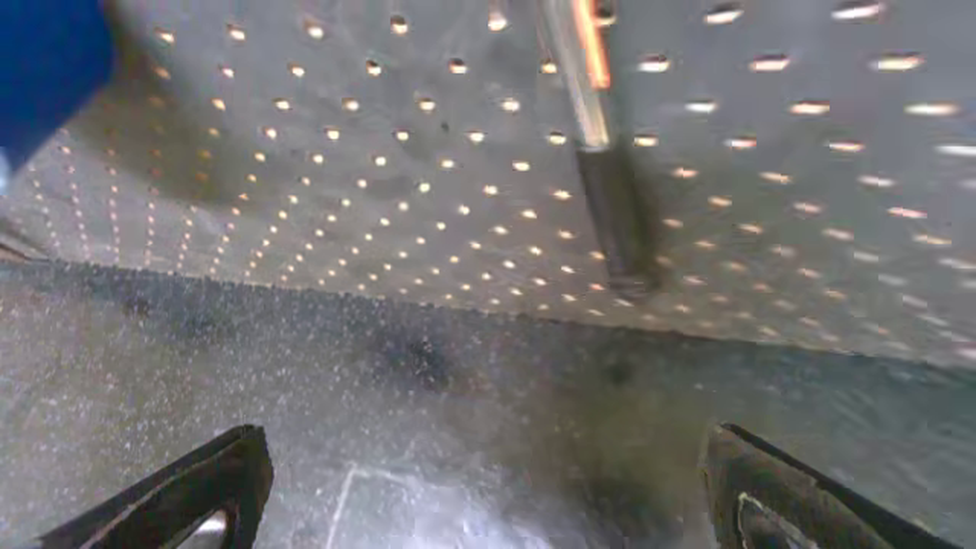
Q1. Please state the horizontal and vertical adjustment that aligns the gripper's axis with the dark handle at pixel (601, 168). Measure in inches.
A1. right by 1.4in / up by 1.2in

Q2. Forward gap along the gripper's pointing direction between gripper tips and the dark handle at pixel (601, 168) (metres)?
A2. 0.081m

